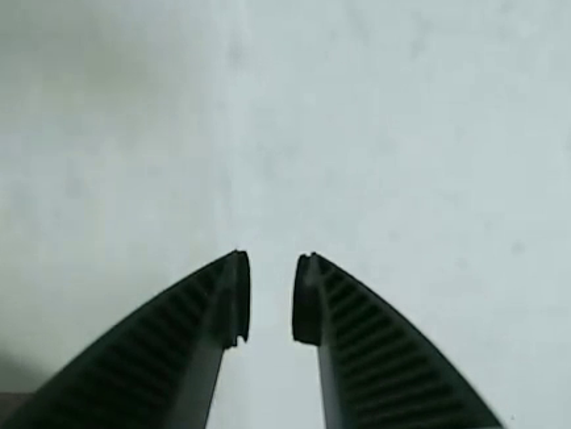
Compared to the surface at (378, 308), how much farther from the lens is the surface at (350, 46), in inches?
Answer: 2.4 inches
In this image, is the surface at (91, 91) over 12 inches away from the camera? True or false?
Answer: false
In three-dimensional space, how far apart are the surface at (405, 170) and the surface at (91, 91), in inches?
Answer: 4.0 inches
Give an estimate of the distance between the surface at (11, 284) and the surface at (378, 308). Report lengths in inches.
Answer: 5.7 inches
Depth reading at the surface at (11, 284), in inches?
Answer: 8.1 inches
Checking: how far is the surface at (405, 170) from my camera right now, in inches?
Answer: 7.6 inches
